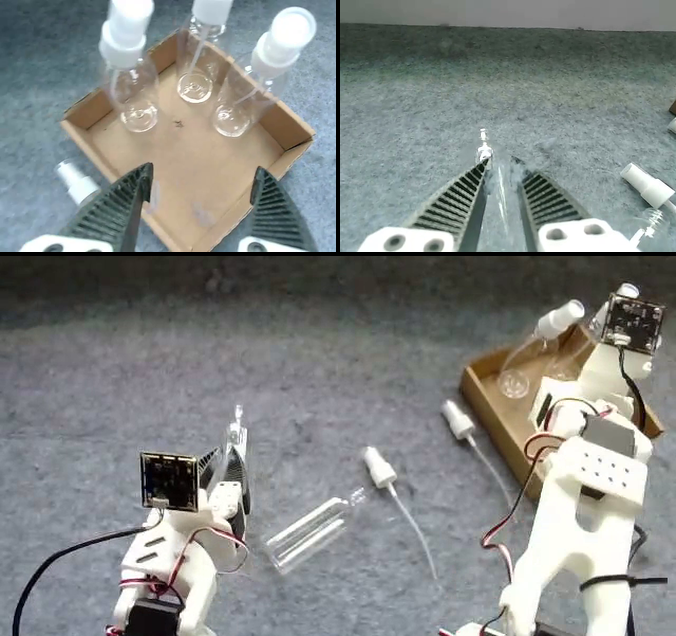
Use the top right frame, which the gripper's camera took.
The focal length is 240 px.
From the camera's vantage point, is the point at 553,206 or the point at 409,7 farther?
the point at 409,7

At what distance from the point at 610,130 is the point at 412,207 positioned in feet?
0.73

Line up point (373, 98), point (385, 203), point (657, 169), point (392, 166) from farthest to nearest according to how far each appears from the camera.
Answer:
point (373, 98) → point (657, 169) → point (392, 166) → point (385, 203)

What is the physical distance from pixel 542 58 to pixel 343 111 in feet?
0.90

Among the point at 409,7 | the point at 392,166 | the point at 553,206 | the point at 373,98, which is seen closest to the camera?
the point at 553,206

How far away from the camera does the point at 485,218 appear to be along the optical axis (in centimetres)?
19.6

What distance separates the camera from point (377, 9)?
1.267ft

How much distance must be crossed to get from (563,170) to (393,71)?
0.25 m

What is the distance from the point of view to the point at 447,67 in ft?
1.09

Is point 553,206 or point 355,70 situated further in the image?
point 355,70

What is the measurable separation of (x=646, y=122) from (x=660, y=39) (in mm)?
254

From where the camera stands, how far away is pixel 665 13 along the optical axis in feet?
1.46

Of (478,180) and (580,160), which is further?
(580,160)

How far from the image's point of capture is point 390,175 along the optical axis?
0.22 metres

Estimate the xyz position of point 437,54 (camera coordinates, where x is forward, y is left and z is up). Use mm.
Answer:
(355, 104, 105)

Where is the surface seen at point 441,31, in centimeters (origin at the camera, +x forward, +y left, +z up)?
(40.1, 11.2, 15.6)

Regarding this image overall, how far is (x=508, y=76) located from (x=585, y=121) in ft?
0.40

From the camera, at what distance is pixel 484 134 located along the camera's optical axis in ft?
0.83

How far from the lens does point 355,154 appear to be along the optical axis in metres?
0.23

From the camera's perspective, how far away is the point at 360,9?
0.38 meters

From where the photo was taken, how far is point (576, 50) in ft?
1.29

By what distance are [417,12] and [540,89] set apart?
252 millimetres

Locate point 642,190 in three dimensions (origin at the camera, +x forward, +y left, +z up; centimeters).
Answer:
(21.5, -12.1, -5.9)
